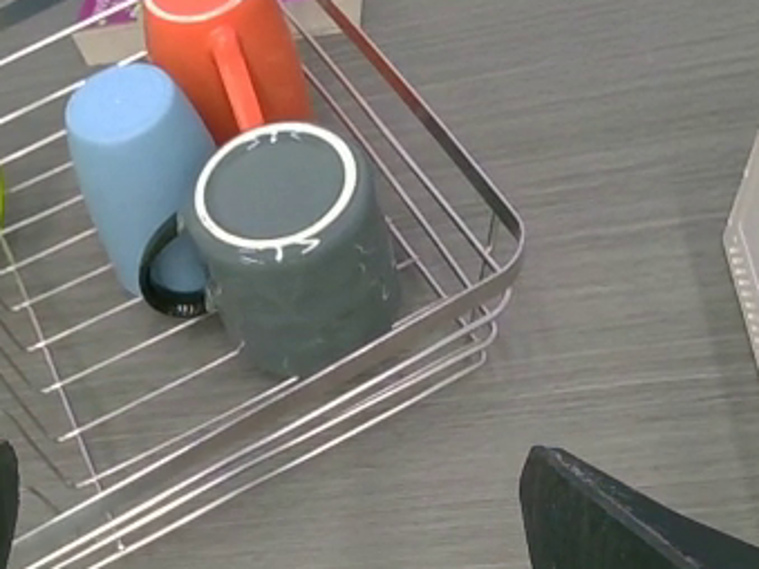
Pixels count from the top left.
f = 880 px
**Question:** After a horizontal flip (left swapped with right), which half of the image would the light blue cup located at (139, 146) be in, right or left?
**Answer:** Right.

**Question:** If you push the light blue cup sideways from its right side, as seen from the camera, does it move away from the gripper or toward the gripper?
**Answer:** Away from the gripper.

**Question:** Pulling the orange mug to centre it in the picture: is the trailing edge its left or right side?
**Answer:** Left.

